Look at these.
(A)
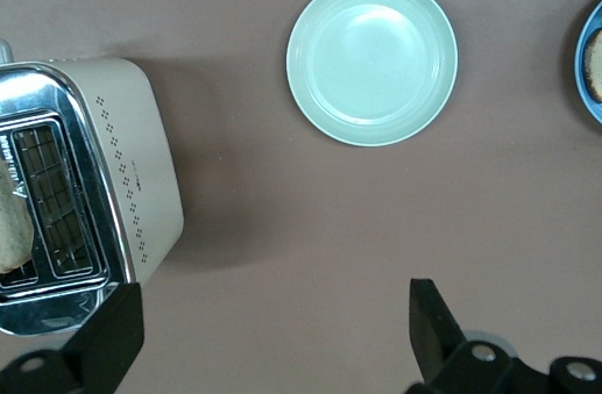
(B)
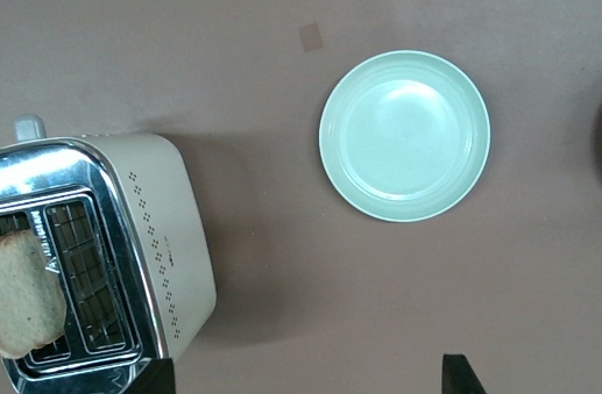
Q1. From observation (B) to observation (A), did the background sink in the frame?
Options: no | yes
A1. no

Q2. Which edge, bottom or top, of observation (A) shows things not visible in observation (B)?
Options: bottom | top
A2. bottom

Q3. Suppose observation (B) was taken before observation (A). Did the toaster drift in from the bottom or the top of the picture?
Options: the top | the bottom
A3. the bottom

